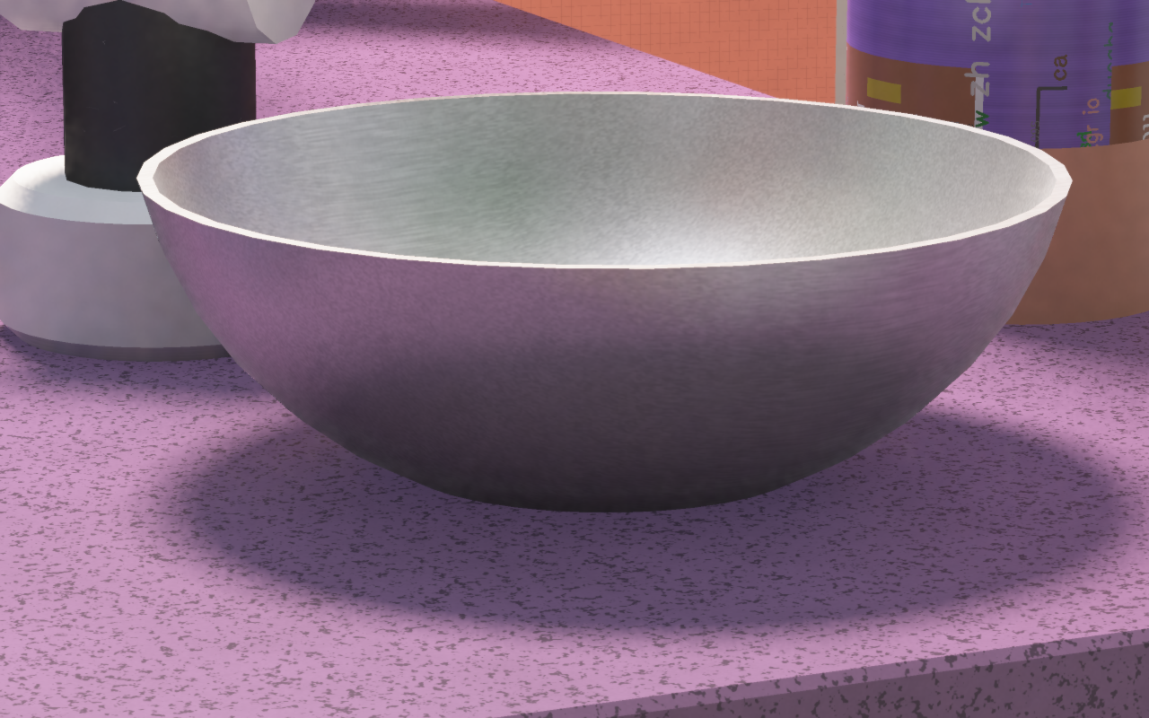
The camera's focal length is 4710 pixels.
camera depth of the bowl at <604, 339>: 840 mm
pixel <571, 256> depth value: 998 mm
Distance (the bowl at <604, 339>, pixel <65, 188>): 219 mm
distance between pixel <154, 378> and pixel <171, 81>: 65 mm
distance from camera to pixel <65, 188>: 1023 mm
pixel <171, 81> camera depth: 1014 mm
